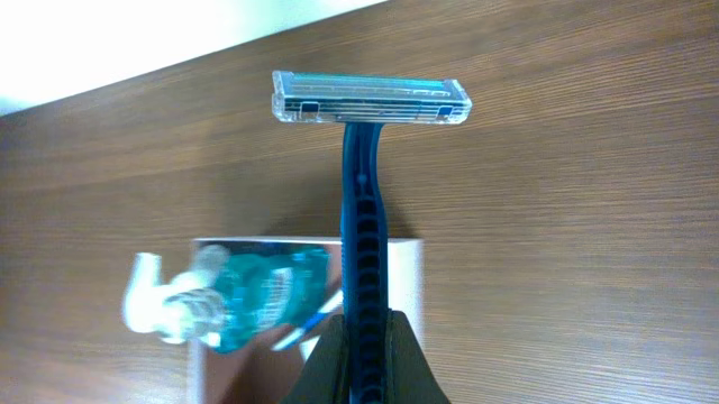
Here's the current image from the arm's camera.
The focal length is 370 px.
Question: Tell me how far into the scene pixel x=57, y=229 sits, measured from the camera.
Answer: The depth is 23.2 inches.

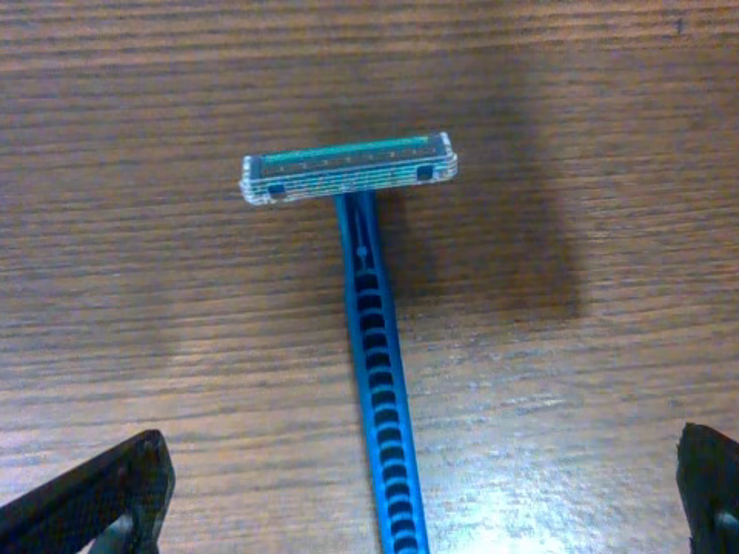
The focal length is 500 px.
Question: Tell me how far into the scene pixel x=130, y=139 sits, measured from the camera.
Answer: The depth is 4.8 inches.

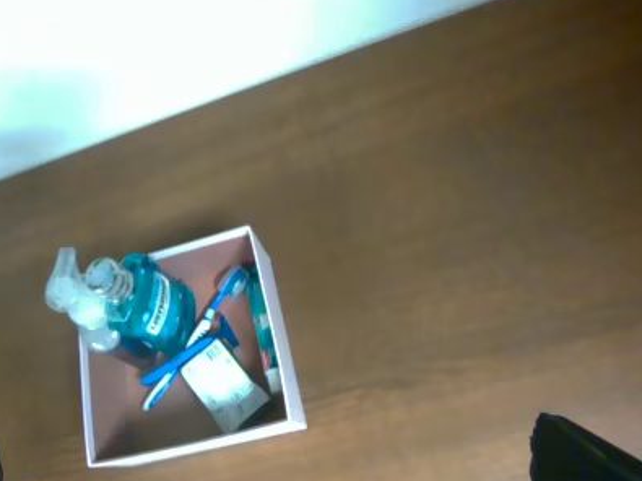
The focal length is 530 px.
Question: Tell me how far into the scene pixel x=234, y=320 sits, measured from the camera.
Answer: The depth is 22.8 inches.

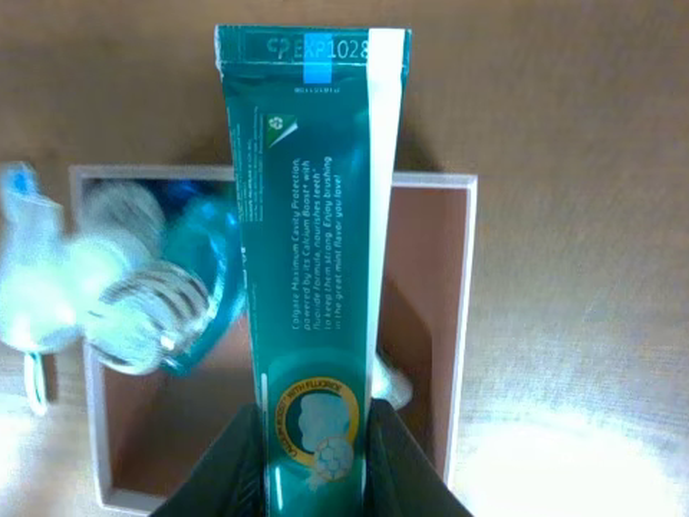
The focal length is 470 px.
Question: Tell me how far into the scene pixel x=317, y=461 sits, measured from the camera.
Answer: The depth is 3.1 inches.

